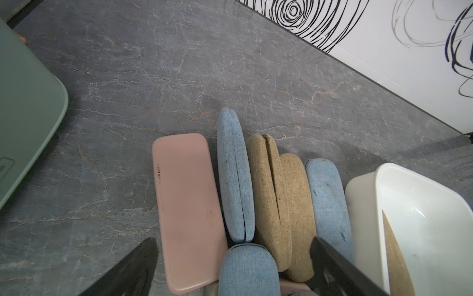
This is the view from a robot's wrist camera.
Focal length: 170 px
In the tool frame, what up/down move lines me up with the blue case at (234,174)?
down: 0.021 meters
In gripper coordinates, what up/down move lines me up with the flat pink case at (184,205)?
down: 0.051 meters
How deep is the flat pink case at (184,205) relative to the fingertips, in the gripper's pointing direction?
0.080 meters
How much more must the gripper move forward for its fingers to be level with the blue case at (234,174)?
0.095 meters
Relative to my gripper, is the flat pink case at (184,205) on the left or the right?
left
